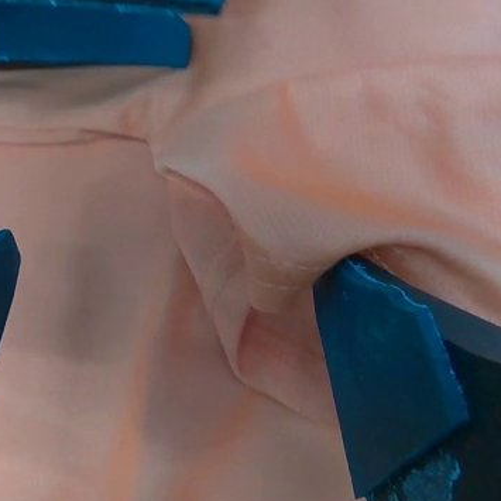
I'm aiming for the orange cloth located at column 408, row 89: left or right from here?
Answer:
right
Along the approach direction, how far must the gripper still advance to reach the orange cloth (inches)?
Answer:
1.5
